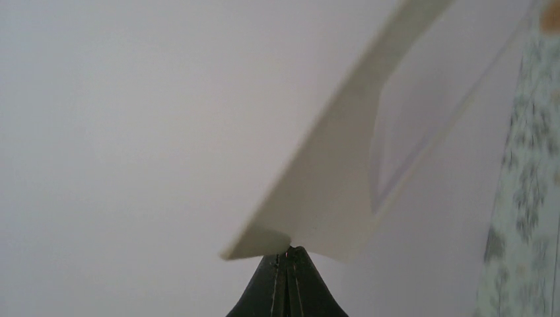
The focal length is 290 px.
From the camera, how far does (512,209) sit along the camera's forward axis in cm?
38.6

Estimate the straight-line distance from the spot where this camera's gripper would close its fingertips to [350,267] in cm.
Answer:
31.8

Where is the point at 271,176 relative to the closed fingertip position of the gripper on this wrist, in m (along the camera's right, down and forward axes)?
(-0.013, -0.013, 0.242)

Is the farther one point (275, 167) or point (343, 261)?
point (343, 261)

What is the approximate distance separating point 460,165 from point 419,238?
11.5cm

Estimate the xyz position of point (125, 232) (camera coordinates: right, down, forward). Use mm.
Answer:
(-195, 94, 355)

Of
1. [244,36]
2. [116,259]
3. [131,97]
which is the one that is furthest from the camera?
[116,259]

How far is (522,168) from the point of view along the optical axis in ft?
1.220

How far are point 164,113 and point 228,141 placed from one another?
0.270ft

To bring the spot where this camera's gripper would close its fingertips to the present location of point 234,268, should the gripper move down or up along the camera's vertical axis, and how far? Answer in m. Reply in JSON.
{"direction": "down", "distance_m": 0.101}

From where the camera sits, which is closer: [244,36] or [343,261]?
[244,36]

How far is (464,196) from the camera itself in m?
0.400

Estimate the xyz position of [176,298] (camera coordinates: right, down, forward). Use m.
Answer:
(-0.129, 0.174, 0.351)

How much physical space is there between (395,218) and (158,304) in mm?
324

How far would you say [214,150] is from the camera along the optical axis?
0.328 metres

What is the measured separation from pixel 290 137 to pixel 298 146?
0.84 inches

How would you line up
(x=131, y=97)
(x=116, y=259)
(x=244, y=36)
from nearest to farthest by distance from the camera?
(x=244, y=36), (x=131, y=97), (x=116, y=259)

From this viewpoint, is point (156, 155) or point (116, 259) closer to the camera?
point (156, 155)

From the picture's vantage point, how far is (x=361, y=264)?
1.253 ft

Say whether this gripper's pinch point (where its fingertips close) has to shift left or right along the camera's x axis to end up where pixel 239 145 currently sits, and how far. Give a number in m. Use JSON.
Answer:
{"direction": "left", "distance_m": 0.050}

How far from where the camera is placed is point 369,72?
0.358 meters

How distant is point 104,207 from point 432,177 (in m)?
0.426

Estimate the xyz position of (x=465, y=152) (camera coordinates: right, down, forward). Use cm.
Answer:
(25.2, -0.7, 38.6)

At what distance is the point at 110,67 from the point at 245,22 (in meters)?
0.170

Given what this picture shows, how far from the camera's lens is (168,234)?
34.1cm

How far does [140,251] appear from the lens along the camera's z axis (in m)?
0.351

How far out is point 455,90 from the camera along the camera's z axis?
1.226 ft
